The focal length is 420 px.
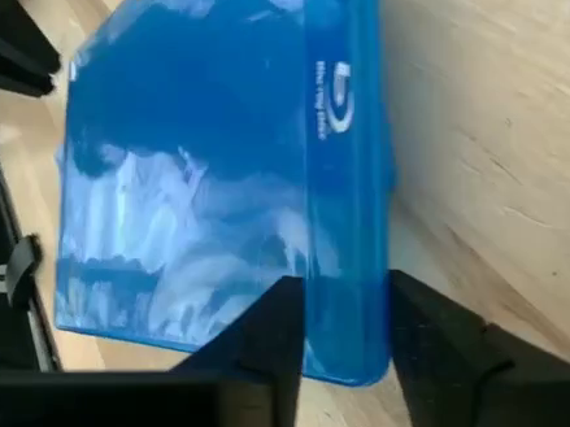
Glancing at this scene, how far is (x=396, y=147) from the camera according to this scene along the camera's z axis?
0.135m

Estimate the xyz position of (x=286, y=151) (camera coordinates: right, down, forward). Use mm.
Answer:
(1, -20, 136)

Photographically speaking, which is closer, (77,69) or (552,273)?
(552,273)

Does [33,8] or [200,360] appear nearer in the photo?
[200,360]

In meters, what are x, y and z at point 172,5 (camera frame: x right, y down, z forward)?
(-0.049, -0.091, 0.185)

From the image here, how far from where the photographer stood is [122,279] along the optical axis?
191 millimetres

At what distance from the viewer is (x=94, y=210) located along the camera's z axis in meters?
0.212

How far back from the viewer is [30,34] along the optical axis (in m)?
0.208

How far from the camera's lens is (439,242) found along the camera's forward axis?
0.123 metres

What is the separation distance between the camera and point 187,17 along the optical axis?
0.577ft

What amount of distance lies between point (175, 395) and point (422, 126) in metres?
0.116

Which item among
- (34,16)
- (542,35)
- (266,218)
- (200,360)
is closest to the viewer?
(200,360)

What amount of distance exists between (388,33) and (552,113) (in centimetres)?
6.0

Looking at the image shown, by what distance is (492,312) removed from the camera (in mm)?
111

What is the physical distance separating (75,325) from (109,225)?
5.4 cm

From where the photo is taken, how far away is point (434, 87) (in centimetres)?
12.8

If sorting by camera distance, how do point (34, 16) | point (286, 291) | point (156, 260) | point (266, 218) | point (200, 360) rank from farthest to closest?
point (34, 16), point (156, 260), point (266, 218), point (286, 291), point (200, 360)

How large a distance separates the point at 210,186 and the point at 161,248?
0.038 meters

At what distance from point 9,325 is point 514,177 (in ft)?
7.576

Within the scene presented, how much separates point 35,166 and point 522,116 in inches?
13.21

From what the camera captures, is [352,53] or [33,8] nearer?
[352,53]

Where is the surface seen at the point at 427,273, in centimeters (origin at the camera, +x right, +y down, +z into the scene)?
(4.3, 1.8, 12.4)

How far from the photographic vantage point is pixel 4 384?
0.035 metres
